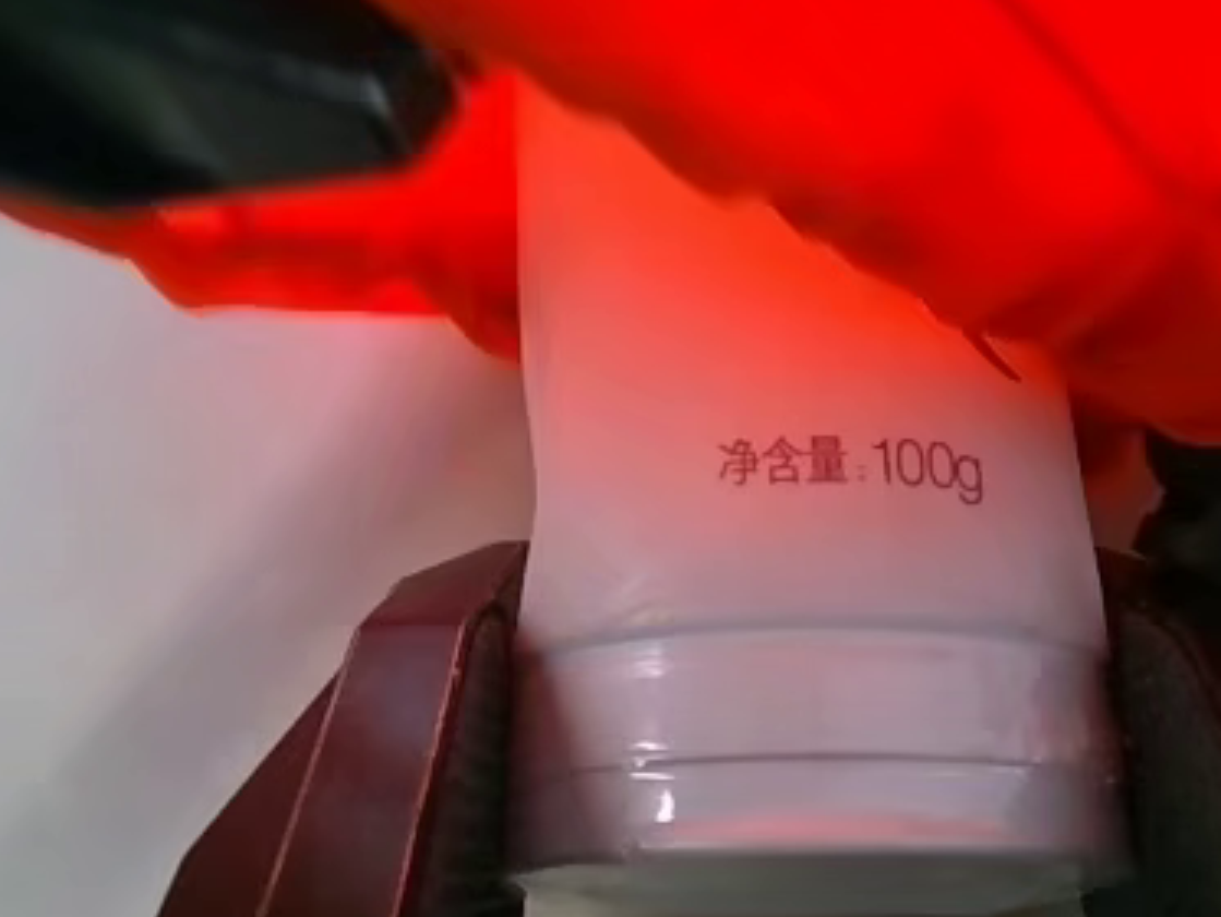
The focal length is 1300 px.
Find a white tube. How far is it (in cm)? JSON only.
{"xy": [774, 587], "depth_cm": 7.5}
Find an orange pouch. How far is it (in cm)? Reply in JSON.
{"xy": [1003, 31], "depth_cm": 6.1}
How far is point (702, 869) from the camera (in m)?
0.074
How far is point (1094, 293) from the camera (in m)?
0.069
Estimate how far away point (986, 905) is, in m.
0.087
